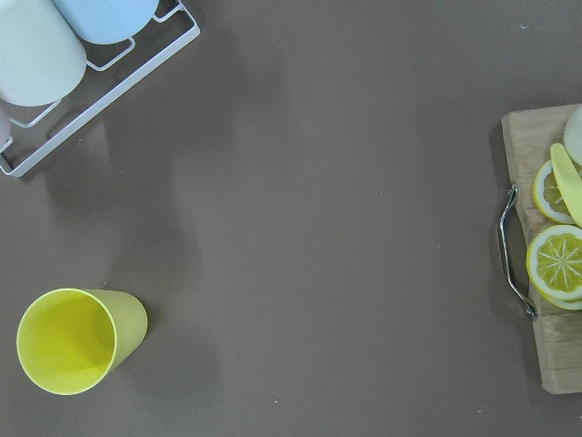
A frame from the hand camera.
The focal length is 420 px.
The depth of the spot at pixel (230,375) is 37.6 cm.
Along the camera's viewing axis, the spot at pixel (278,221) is 38.4 cm out.
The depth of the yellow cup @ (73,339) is 35.8 cm.
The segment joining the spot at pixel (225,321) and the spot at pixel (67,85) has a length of 23.1 cm.
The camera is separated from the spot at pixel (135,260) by 39.0 cm.
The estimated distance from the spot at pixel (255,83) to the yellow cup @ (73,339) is 27.7 cm.
